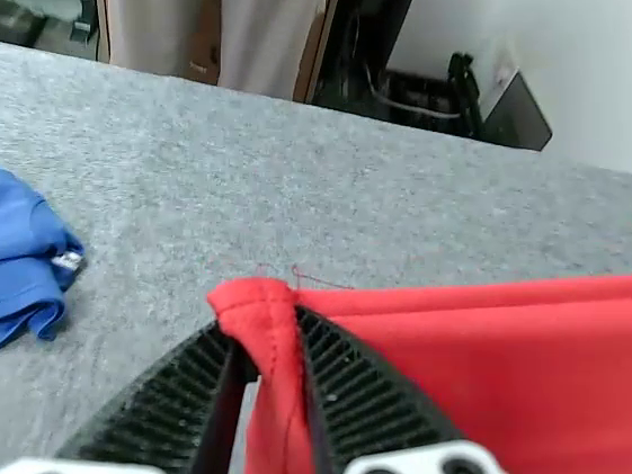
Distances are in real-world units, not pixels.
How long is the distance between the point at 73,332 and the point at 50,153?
18.6 centimetres

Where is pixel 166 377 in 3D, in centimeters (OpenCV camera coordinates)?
(-2.9, 2.8, 10.0)

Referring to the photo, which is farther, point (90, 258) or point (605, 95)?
point (605, 95)

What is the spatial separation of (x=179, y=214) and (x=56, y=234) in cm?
9.7

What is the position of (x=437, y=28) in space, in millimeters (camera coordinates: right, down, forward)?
(354, -607, 1503)

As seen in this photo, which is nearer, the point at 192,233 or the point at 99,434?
the point at 99,434

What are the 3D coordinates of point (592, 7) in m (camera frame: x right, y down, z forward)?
(0.540, -0.450, 1.021)

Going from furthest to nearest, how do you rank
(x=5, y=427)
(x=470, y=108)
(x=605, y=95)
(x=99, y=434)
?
(x=470, y=108) > (x=605, y=95) > (x=5, y=427) > (x=99, y=434)

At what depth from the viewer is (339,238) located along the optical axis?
16.99 inches

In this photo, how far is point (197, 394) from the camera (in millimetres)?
97

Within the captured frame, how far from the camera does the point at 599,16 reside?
1.001m

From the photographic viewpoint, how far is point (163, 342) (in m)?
0.363

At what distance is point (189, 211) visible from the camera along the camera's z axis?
43.4cm

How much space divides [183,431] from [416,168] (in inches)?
16.93

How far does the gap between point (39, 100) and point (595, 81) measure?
98.3 cm

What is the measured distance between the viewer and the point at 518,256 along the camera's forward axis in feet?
1.439

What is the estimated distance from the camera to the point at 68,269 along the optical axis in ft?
1.244

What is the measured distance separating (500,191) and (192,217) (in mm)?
281

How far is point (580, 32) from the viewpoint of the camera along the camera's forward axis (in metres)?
1.057

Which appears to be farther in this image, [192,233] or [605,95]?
[605,95]

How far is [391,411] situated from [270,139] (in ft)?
1.397

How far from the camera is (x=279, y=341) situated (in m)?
0.118

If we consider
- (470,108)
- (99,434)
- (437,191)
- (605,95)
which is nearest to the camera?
(99,434)
